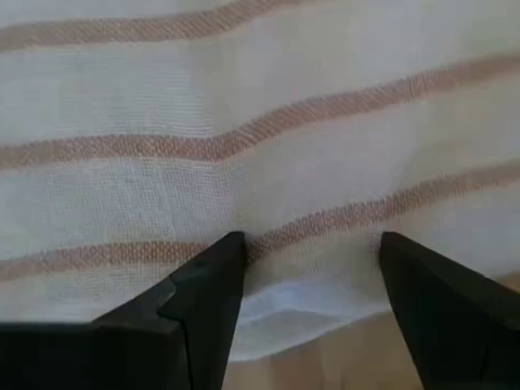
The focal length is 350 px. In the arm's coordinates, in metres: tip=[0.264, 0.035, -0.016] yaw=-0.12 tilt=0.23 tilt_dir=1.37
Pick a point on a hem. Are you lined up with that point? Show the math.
Hem: at (293, 309)
Going straight down, the gripper lands at: (315, 254)
Error right in the picture ≈ -0.006 m
Error up in the picture ≈ -0.017 m
Picture right, in the arm's axes = (cos(yaw), sin(yaw)) = (cos(-0.12), sin(-0.12)) = (0.993, -0.120)
Picture up, in the arm's axes = (-sin(yaw), cos(yaw)) = (0.120, 0.993)
Move = error right × picture right + error up × picture up = -0.006 × (0.993, -0.120) + (-0.017) × (0.120, 0.993) = (-0.008, -0.016) m
New position = tip + move = (0.264, 0.035) + (-0.008, -0.016) = (0.256, 0.019) m
Length of the move = √((-0.008)² + (-0.016)²) = 0.018 m
Lined up (within 0.02 m)? 0.018 < 0.02, so yes
